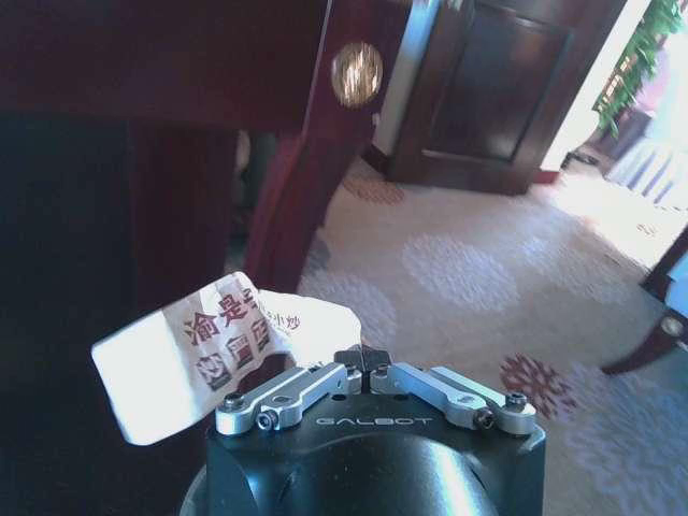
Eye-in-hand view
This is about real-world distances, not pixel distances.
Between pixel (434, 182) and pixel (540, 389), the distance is one hundred twenty-three centimetres.
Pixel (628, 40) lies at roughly two hundred forty-eight centimetres from the camera.
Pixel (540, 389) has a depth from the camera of one hundred fourteen centimetres.
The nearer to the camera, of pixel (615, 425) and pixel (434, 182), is pixel (615, 425).
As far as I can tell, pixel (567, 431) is one hundred four centimetres from the camera.
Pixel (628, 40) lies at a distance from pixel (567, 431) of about two hundred fifty-three centimetres.
